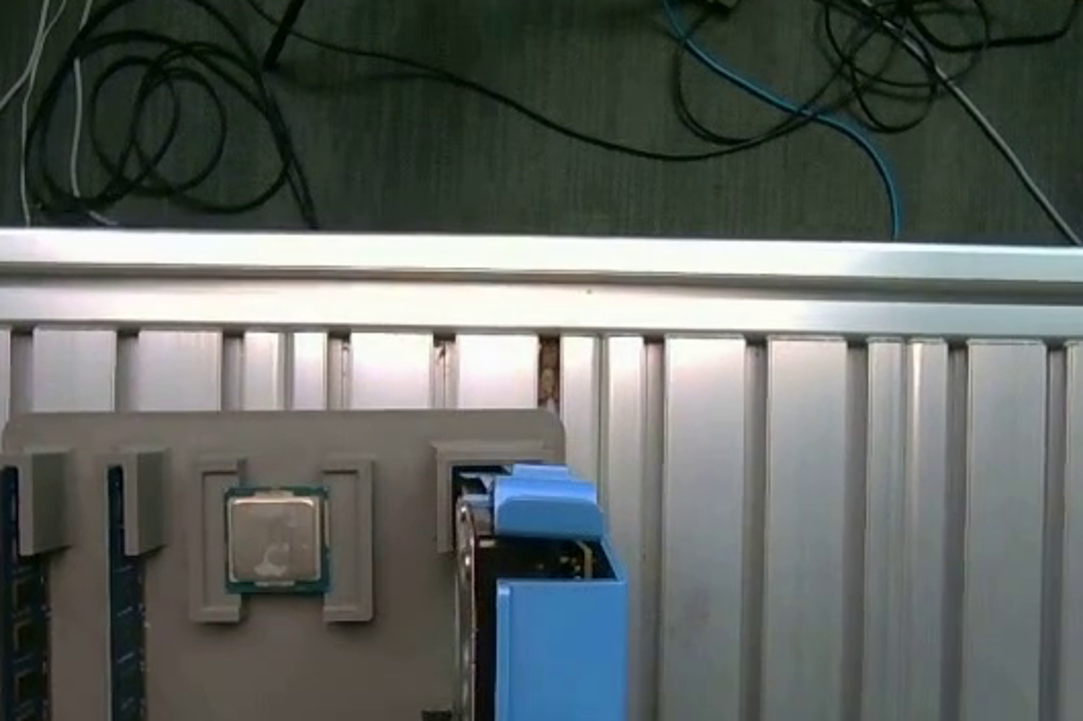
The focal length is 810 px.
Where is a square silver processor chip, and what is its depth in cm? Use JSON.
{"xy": [274, 527], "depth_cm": 28.4}
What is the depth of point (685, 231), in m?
1.160
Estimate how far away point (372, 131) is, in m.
1.144
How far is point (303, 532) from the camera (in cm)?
28.5
